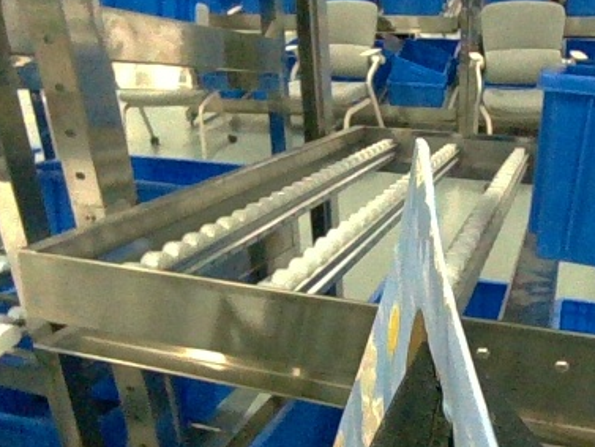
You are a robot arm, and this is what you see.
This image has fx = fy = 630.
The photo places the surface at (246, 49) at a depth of 119.6 cm.
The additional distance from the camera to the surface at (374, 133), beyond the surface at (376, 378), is 127.5 cm.
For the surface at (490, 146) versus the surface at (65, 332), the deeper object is the surface at (490, 146).
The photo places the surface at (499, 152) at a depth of 130.8 cm.
